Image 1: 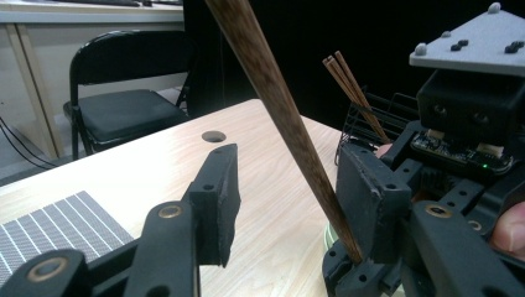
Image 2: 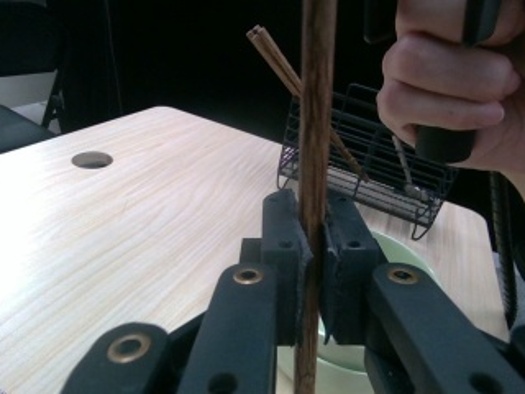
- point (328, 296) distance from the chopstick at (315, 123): 1.6 inches.
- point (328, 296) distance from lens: 3.2 inches.
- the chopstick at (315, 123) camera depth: 3.1 inches.
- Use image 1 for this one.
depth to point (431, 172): 6.1 inches.
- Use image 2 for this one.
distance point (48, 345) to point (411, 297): 10.6 inches.
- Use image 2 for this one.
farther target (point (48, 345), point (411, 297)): Point (48, 345).
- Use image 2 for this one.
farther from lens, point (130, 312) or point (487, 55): Point (130, 312).
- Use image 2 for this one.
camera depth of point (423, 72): 5.1 inches.
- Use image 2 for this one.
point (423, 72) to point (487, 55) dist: 0.9 inches.
